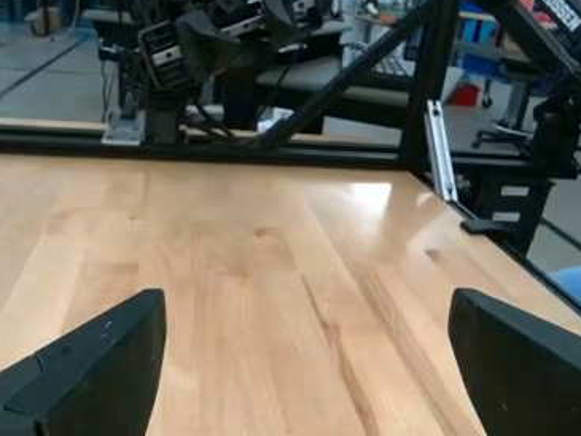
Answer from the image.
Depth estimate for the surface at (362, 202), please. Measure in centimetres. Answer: Estimated at 64.2 centimetres.
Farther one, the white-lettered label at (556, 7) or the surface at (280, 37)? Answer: The white-lettered label at (556, 7) sits farther back.
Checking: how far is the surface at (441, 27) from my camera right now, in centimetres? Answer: Looks like 69.6 centimetres.
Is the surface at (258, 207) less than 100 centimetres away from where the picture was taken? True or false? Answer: true
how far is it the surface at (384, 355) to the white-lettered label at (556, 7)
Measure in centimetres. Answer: It's about 68.3 centimetres.
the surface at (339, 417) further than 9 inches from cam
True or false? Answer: true
